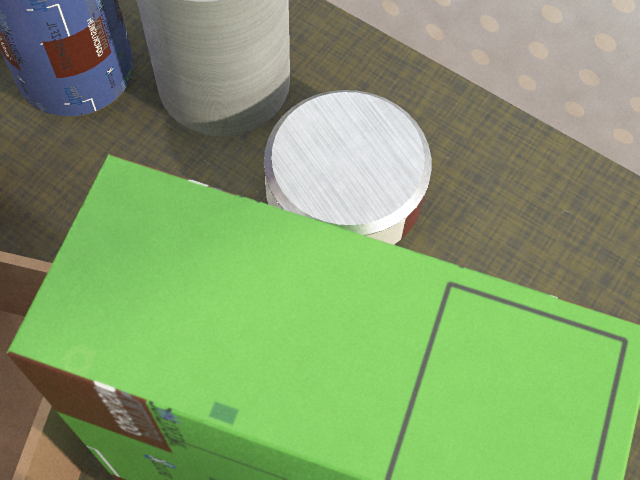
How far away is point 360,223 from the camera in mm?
472

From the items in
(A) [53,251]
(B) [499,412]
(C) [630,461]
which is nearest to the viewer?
(B) [499,412]

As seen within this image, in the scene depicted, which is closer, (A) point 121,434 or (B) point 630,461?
(A) point 121,434

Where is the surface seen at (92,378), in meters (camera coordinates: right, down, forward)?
(-0.059, 0.036, 0.252)

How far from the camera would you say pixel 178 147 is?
52.9cm

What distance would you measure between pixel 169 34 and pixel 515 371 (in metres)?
0.272

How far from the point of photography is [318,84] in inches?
21.56

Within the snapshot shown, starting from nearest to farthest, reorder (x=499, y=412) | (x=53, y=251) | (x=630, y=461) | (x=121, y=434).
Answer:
(x=499, y=412)
(x=121, y=434)
(x=630, y=461)
(x=53, y=251)

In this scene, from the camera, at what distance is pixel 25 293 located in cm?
44.9

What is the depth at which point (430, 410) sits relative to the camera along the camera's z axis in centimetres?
24.9

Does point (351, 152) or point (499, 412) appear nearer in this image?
point (499, 412)

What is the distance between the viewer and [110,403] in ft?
0.872

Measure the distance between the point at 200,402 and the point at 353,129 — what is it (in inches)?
10.56

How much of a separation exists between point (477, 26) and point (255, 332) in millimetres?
594

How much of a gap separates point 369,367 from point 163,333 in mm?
55

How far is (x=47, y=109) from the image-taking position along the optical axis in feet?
1.730

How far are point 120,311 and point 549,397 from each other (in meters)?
0.115

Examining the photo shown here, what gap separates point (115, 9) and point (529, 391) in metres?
0.329

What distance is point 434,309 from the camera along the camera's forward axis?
0.261 meters

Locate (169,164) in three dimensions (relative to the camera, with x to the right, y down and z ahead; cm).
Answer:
(-8.1, -4.1, 52.4)

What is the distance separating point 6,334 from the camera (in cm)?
47.8

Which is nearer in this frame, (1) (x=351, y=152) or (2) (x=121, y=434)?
(2) (x=121, y=434)

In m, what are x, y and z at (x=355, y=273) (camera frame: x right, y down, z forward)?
(0.010, 0.009, 0.265)
